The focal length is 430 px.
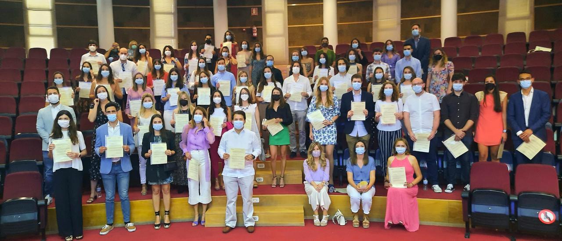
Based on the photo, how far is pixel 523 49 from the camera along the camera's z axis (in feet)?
33.5

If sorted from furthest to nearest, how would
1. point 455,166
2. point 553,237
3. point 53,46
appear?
point 53,46 → point 455,166 → point 553,237

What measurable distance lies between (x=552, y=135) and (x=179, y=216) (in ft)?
18.7

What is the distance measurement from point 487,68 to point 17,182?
8.53 m

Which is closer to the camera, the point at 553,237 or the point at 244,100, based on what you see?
the point at 553,237

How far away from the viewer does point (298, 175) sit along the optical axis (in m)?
7.23

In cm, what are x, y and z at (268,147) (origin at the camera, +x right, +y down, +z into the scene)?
(-23, 50, 789)

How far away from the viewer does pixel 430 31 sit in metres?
14.4

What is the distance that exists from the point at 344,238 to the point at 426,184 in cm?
181

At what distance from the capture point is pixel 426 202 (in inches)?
243

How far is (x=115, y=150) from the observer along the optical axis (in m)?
5.93

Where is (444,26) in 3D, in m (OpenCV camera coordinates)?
(4.95, -2.84, 12.92)

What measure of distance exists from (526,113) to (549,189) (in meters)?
1.18

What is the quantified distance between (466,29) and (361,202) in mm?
9827

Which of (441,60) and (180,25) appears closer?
(441,60)

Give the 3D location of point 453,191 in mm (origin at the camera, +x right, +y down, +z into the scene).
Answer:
(2609, 1073, 6465)

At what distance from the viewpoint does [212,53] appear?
9.61 meters

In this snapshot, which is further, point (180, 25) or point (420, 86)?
point (180, 25)

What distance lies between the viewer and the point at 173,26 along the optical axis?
14969 millimetres

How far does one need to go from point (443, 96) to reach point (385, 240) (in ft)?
9.38

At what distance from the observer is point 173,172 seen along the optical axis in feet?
21.5

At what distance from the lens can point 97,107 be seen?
6555 mm

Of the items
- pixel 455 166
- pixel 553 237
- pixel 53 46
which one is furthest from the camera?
pixel 53 46
